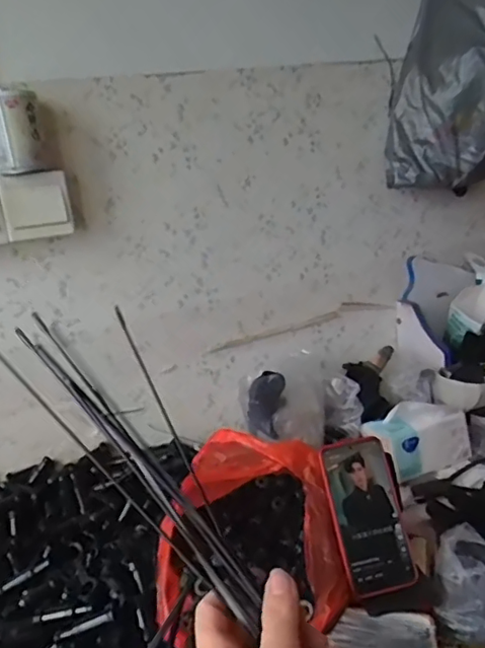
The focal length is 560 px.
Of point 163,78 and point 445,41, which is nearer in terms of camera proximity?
point 163,78

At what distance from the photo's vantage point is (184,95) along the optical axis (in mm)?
853

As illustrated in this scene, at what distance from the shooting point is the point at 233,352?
0.964 meters

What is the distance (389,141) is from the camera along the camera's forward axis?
3.099ft

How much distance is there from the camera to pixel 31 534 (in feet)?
2.532

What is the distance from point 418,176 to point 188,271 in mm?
423

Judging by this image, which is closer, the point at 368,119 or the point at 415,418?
the point at 415,418

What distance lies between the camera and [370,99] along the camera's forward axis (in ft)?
3.180

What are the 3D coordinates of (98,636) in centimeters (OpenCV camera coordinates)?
(-14.7, 31.9, 58.2)

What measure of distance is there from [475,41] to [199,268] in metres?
0.564

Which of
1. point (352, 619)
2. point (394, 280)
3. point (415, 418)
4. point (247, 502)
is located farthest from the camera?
point (394, 280)

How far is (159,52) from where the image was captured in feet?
3.867

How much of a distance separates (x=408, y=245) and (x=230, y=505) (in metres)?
0.602

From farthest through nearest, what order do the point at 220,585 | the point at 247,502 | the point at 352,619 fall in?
1. the point at 247,502
2. the point at 352,619
3. the point at 220,585

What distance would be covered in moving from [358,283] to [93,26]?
79.1cm

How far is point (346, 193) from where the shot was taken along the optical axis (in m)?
0.974

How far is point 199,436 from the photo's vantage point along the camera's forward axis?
0.971m

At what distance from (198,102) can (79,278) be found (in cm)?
32.3

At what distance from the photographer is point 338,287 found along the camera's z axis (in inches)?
40.09

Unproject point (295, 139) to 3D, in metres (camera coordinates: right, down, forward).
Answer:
(0.088, -0.308, 0.938)

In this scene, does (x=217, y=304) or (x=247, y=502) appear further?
(x=217, y=304)

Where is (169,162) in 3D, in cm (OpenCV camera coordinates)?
(-11.1, -24.7, 86.8)

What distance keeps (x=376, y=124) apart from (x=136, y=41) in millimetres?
552
